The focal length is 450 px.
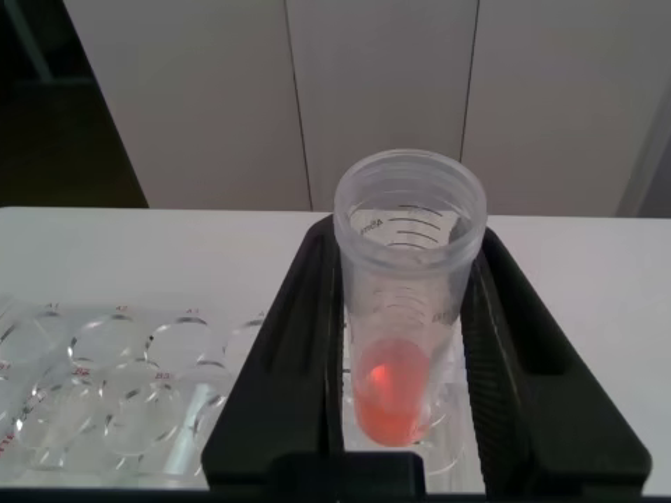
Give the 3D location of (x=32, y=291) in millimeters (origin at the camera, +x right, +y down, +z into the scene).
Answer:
(-225, 30, 343)

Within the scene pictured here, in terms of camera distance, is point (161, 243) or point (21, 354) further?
point (161, 243)

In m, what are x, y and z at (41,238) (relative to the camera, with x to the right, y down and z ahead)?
(-0.250, -0.011, 0.393)

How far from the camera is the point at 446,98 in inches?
39.82

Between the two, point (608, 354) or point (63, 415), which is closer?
point (63, 415)

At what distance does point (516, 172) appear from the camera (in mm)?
978

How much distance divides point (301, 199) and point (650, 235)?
0.973m

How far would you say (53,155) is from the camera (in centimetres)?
221.4

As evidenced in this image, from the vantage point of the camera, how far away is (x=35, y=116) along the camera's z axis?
101.31 inches

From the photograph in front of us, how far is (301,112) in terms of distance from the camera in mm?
1081

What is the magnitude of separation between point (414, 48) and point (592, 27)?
1.136ft

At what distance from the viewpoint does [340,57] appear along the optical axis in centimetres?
98.9

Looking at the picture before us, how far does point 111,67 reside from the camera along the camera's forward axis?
88.6 centimetres

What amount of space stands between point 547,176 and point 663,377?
2.503 feet

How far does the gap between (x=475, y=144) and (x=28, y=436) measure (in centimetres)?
100.2

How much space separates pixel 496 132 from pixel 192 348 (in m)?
0.918

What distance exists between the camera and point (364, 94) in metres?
1.040

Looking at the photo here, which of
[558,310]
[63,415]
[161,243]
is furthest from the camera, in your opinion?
[161,243]

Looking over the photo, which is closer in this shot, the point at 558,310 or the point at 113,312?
the point at 113,312

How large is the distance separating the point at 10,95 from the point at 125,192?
157.0 centimetres

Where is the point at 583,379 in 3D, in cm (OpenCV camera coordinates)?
(4.3, 2.2, 7.6)

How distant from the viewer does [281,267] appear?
0.339 metres

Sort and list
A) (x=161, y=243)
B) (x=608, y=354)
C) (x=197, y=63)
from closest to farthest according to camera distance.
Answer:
(x=608, y=354), (x=161, y=243), (x=197, y=63)
